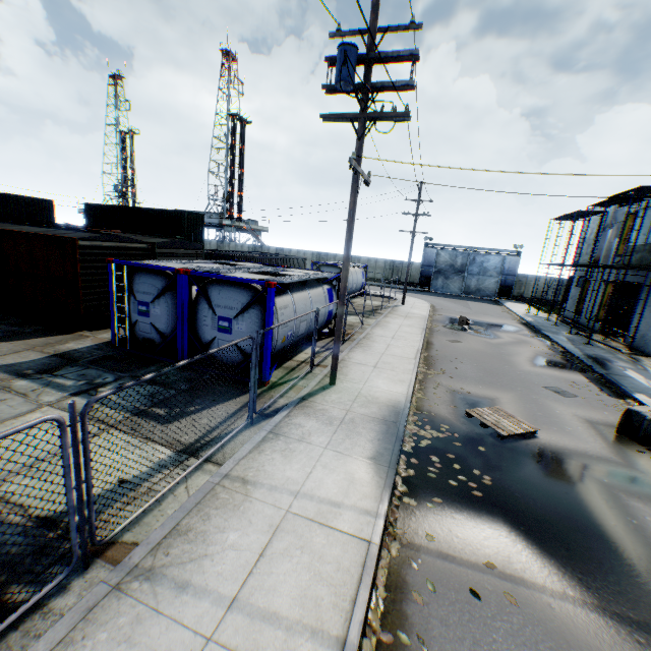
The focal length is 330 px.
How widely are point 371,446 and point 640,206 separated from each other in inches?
1068

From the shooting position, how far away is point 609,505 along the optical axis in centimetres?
634

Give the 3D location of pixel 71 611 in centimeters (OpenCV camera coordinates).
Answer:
(-274, 309, 352)

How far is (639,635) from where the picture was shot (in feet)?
13.3

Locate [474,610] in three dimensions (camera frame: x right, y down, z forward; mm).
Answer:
(1899, 3636, 4148)

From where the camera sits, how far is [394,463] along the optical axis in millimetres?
6594

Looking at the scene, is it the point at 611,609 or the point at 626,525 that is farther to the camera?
the point at 626,525

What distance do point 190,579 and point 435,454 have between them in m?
5.39

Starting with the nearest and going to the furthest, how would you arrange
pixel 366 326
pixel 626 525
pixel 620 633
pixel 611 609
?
pixel 620 633 < pixel 611 609 < pixel 626 525 < pixel 366 326

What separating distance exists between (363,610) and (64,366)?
32.7 ft

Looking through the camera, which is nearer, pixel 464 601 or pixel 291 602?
pixel 291 602

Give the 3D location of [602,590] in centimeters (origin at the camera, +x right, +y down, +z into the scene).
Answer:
(391, 374, 459)

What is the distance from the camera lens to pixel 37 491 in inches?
197

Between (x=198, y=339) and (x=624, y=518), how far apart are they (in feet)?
35.5

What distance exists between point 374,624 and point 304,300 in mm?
9004

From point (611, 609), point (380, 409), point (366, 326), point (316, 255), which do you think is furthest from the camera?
point (316, 255)

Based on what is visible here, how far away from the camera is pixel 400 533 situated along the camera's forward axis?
516 cm

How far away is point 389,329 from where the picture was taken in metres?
18.4

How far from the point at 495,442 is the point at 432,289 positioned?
126 ft

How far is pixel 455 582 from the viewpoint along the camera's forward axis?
4488 mm

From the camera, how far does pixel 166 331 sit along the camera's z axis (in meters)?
10.5

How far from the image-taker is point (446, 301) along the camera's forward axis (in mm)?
34938

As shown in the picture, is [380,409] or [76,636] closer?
[76,636]
